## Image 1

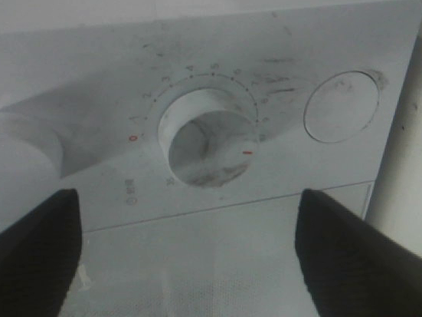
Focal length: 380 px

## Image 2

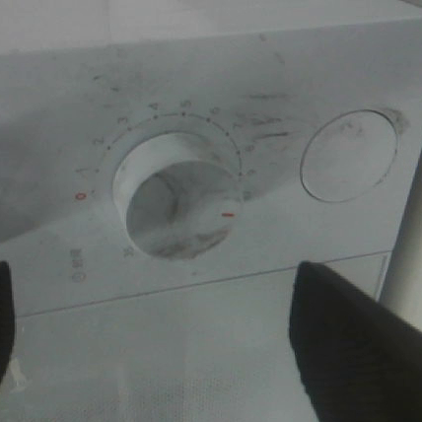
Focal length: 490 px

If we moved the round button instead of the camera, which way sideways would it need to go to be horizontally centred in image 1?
left

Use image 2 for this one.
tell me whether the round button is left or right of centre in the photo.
right

